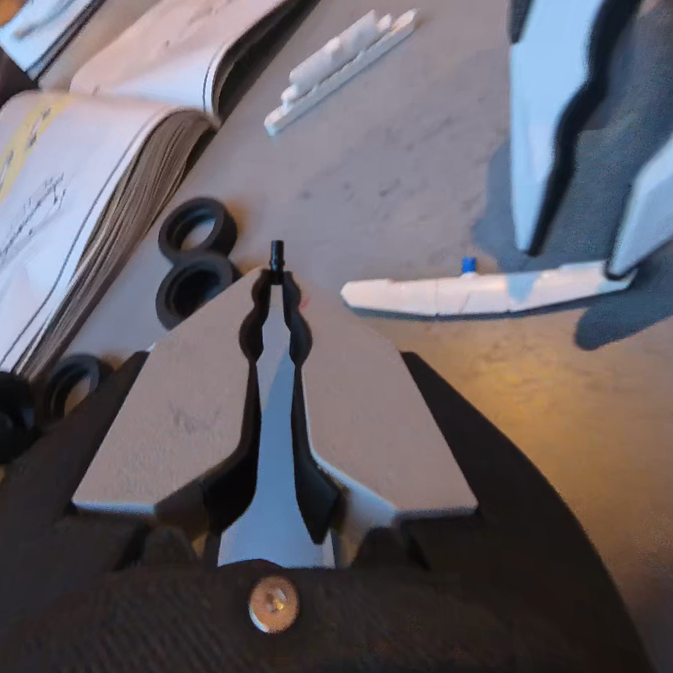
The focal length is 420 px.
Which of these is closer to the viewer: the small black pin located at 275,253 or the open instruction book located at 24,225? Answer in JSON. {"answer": "small black pin"}
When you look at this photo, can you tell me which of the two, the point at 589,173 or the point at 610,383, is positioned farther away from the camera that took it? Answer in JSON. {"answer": "point at 589,173"}
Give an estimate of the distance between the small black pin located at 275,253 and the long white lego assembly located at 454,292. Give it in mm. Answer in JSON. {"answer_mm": 70}
